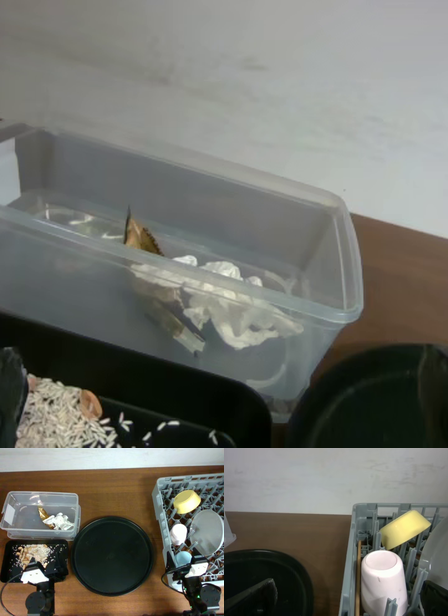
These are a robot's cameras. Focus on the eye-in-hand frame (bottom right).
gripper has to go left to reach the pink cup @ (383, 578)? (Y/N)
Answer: N
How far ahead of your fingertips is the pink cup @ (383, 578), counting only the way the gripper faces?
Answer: 84 mm
